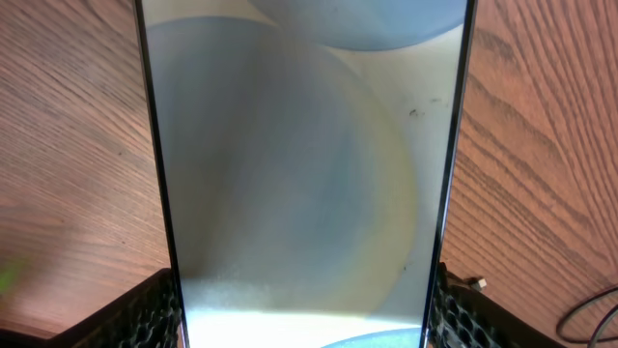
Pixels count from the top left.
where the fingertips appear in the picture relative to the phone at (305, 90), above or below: Below.
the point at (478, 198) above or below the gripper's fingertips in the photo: Above.
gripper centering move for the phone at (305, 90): Left: 0 millimeters; up: 58 millimeters.
